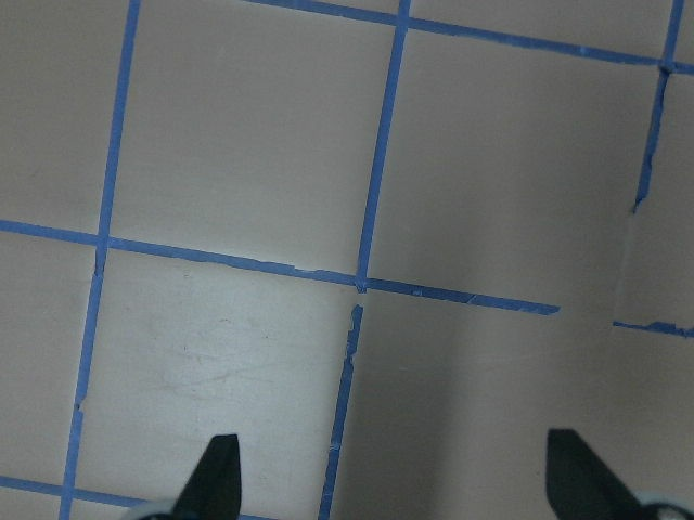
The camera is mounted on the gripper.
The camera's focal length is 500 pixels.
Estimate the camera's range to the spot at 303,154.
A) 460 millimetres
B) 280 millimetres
A) 460 millimetres
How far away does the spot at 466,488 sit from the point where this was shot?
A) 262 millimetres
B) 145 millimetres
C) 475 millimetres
C) 475 millimetres
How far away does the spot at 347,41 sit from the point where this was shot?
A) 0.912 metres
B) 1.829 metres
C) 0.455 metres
C) 0.455 metres
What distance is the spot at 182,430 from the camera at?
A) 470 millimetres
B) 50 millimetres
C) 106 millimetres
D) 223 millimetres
A) 470 millimetres
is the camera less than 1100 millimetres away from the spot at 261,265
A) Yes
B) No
A) Yes
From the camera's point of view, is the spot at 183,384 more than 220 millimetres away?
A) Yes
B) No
A) Yes
